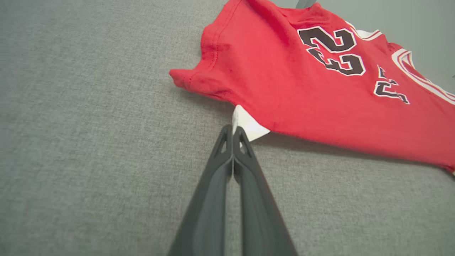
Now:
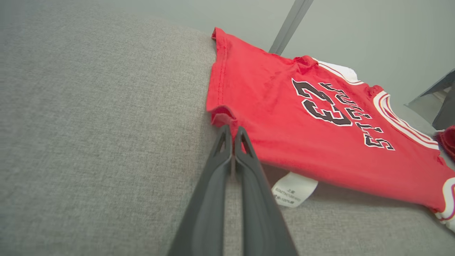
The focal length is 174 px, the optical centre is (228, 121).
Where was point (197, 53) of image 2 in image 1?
[207, 10]
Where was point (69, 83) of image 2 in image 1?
[85, 34]
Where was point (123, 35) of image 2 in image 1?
out of view
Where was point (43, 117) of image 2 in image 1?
[62, 61]
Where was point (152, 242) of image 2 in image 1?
[155, 165]
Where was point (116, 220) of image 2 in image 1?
[123, 144]
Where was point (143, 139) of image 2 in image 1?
[150, 81]
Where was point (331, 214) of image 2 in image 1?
[343, 160]
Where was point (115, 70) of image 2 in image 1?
[126, 24]
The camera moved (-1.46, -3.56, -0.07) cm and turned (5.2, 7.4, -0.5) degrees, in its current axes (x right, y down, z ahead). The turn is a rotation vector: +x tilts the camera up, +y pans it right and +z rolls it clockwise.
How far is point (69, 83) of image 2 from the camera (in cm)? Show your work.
Same point in image 1: (85, 34)
Lens distortion: too large to triangulate
Estimated depth ≈ 14.8 cm
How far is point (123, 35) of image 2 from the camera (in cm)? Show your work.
Same point in image 1: out of view, so can't triangulate
Estimated depth ≈ 22.2 cm
